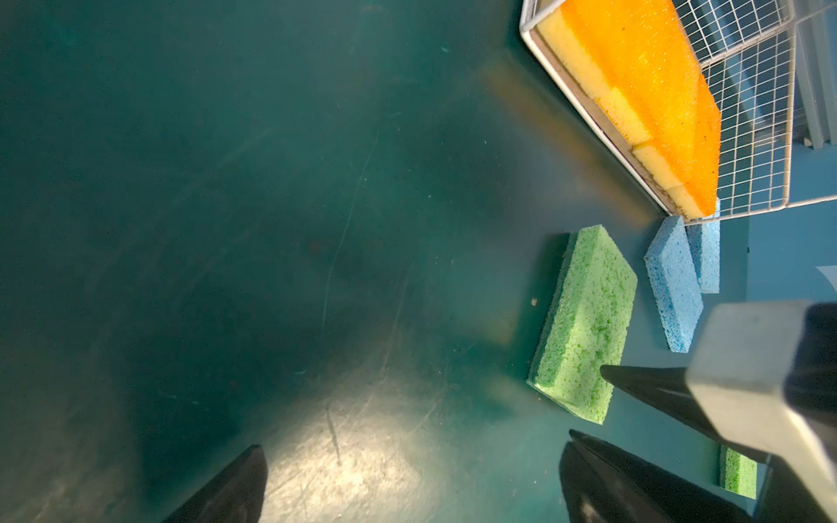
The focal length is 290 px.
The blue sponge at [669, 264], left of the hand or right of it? Right.
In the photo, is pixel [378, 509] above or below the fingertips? Below.
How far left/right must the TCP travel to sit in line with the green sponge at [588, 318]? Right 11.7 cm.
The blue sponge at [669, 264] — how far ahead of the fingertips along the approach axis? Approx. 20.3 cm.
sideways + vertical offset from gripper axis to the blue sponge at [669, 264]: Right 25.6 cm and down 2.2 cm.
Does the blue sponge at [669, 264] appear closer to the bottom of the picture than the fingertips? No.
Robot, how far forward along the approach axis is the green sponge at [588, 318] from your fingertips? Approx. 10.0 cm.
